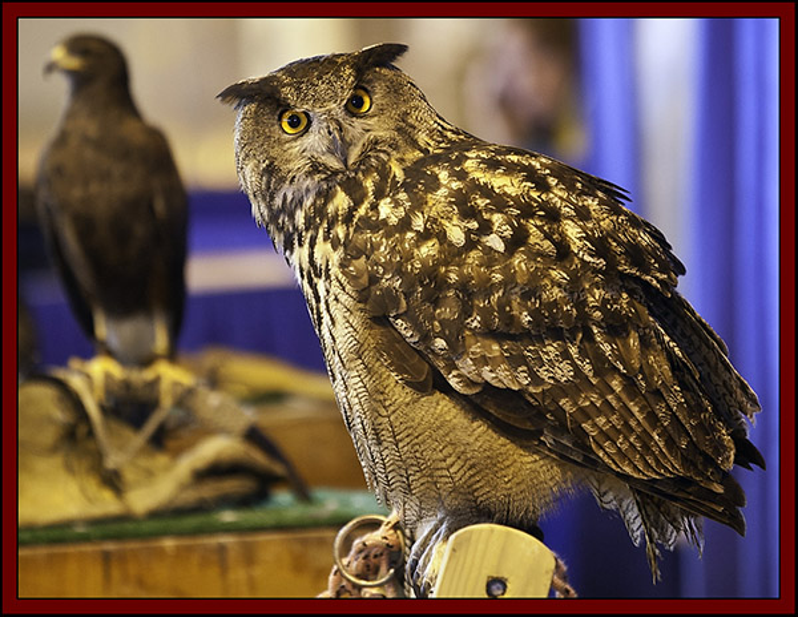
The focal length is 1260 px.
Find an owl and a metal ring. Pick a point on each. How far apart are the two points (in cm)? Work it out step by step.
Owl: at (487, 315), depth ≈ 100.7 cm
Metal ring: at (346, 533), depth ≈ 106.2 cm
Offset in the image plane ≈ 21.8 cm
Depth offset = 106.2 - 100.7 = 5.5 cm
Distance = √(offset in the image plane² + depth offset²) = √(21.8² + 5.5²) = 22.5 cm
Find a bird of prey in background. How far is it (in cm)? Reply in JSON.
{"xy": [113, 210], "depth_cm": 154.2}
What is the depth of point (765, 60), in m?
1.545
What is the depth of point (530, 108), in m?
2.049
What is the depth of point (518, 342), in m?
1.010
